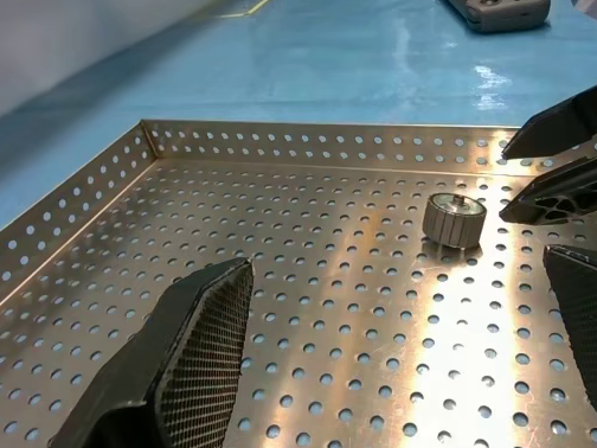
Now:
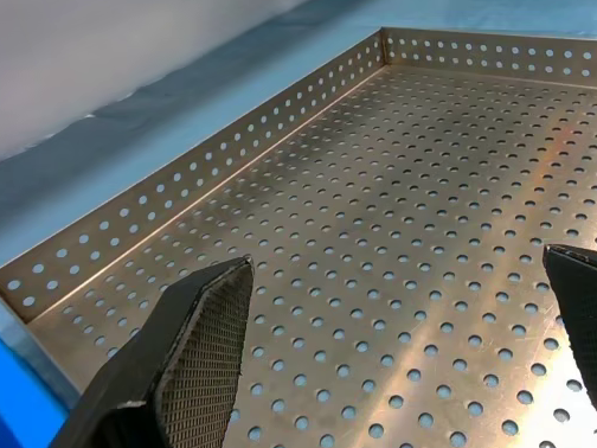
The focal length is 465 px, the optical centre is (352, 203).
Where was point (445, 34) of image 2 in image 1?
[214, 124]
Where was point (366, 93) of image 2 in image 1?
[128, 204]
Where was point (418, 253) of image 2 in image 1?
out of view
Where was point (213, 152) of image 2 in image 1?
out of view
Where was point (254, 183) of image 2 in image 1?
out of view
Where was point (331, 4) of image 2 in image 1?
[102, 78]
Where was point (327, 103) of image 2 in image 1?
[77, 227]
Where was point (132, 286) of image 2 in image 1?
out of view
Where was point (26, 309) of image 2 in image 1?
out of view
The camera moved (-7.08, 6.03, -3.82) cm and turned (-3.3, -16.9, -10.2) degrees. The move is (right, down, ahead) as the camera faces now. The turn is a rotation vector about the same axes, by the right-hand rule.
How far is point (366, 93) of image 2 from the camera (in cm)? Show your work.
In image 1: (128, 204)
Lens distortion: small
Corrected for the turn = (128, 204) rotated by (3.3, 16.9, 10.2) degrees = (284, 153)
Parallax in x = 284 − 366 = -82 px
Pixels from centre = 284 − 352 = -68 px
Depth = (focal length × move right − pixels from centre × move ahead) ÷ parallax = (465 × (-7.08) − (-68) × (-3.82)) ÷ (-82) = (-3292.2 − 259.76) ÷ (-82) = -3551.96 ÷ (-82) = 43.3 cm
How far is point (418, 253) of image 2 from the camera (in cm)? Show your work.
In image 1: out of view, so can't triangulate
Depth by eye ≈ 25.9 cm
